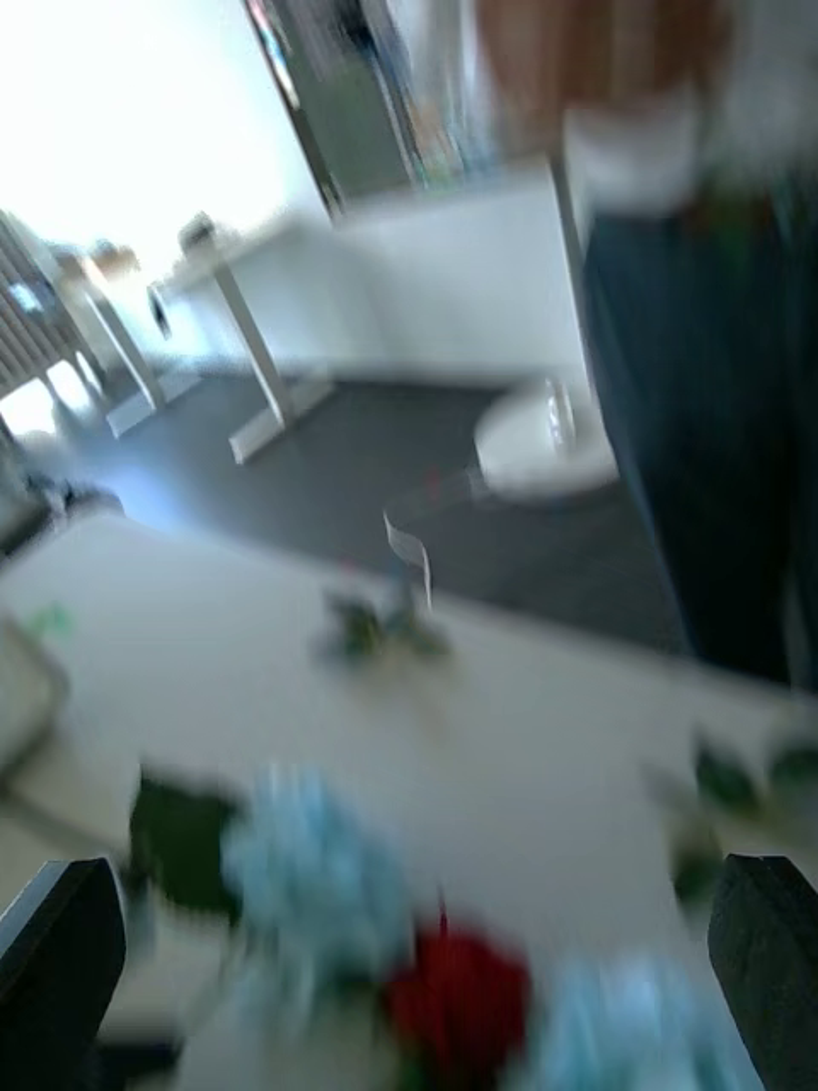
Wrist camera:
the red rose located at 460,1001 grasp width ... 0.061 m.
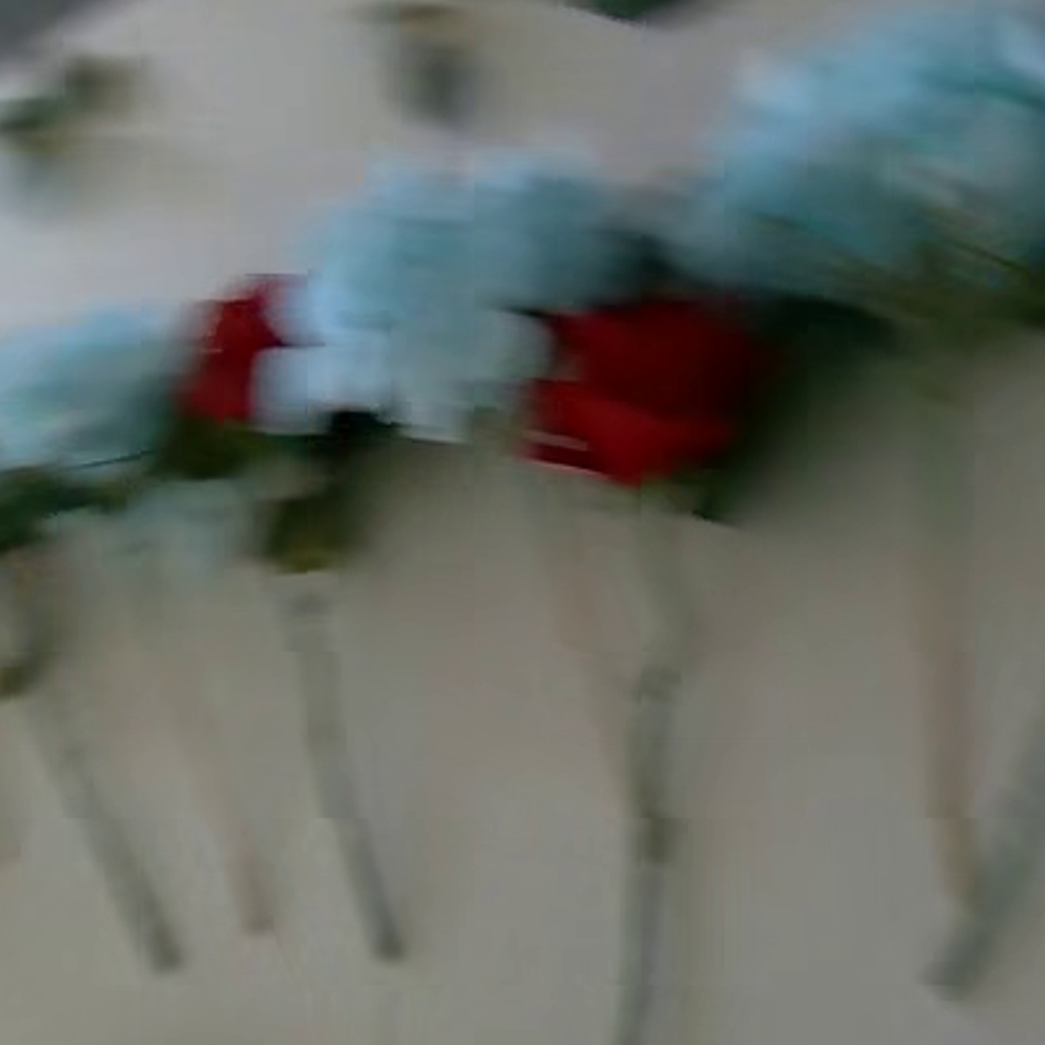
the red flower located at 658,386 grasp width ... 0.059 m.
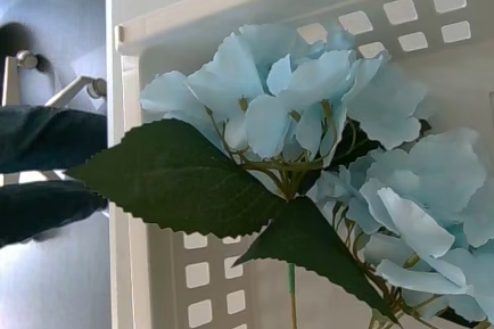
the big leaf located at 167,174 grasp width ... 0.051 m.
